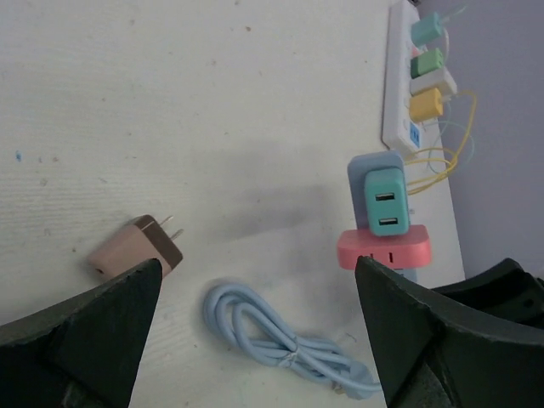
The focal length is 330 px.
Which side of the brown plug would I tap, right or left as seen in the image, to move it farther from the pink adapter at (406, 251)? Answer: right
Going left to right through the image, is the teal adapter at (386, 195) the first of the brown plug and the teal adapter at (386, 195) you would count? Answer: no
